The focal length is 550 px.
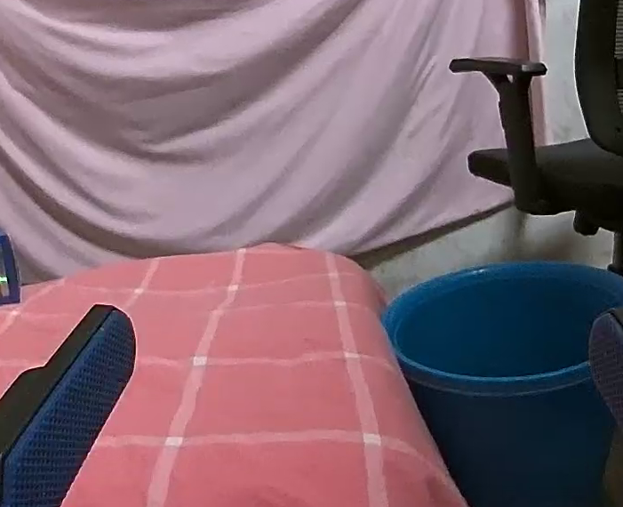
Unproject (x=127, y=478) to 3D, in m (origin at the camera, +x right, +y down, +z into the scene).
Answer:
(-0.091, 0.115, 0.245)

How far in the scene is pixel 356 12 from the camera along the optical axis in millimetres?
1232

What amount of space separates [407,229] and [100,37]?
0.920 metres

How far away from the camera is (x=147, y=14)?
3.914 feet

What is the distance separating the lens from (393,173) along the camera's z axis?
1.355 metres

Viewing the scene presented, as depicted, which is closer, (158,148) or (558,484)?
(558,484)

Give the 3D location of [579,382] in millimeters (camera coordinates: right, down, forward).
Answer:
(199, 106, 374)

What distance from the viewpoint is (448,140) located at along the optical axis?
1.337 m

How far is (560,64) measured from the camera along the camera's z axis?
50.58 inches

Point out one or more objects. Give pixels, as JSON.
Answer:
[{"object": "blue bucket", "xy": [503, 376]}]

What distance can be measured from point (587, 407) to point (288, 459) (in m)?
0.270

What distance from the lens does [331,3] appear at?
3.959 feet

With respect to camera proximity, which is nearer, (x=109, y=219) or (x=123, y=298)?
(x=123, y=298)

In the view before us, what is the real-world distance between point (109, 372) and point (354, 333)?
30.8cm

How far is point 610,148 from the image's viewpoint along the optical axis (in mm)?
717

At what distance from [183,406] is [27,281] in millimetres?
1230

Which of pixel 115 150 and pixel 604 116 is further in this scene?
pixel 115 150

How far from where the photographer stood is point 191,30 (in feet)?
3.991
